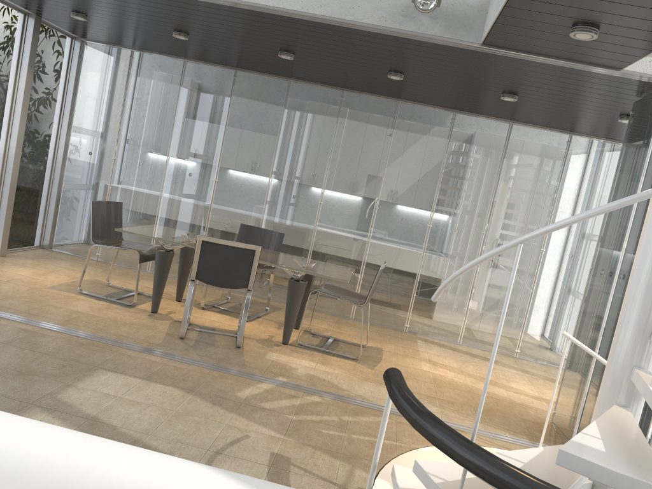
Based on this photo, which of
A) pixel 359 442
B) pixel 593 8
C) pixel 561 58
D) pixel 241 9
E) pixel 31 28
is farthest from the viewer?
pixel 31 28

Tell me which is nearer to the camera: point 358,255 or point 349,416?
point 349,416

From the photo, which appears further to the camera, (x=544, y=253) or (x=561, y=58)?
(x=544, y=253)

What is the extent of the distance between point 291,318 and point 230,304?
1.41m

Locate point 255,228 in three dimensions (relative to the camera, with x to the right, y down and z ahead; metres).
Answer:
(-0.81, -0.18, 6.40)

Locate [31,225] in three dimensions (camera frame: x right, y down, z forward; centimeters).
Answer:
(-367, -24, 703)

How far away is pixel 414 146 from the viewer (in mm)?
6678

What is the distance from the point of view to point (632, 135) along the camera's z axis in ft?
14.0

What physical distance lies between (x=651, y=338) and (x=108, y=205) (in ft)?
16.4

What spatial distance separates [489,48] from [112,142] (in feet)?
16.3

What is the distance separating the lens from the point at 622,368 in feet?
8.83

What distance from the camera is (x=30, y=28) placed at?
6133mm

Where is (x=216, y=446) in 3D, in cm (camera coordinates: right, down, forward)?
(-61, 112, 313)

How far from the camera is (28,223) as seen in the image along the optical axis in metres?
6.97

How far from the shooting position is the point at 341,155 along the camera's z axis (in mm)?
6765

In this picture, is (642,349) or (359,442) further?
(359,442)

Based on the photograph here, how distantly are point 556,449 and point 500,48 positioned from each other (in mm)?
2630

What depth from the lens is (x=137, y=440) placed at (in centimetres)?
302

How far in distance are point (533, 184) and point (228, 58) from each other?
377 cm

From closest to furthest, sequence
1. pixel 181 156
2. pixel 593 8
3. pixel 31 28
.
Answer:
pixel 593 8 < pixel 31 28 < pixel 181 156

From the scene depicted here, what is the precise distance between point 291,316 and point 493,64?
9.06 ft

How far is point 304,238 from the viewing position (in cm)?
689

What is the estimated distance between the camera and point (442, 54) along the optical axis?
4.32 metres
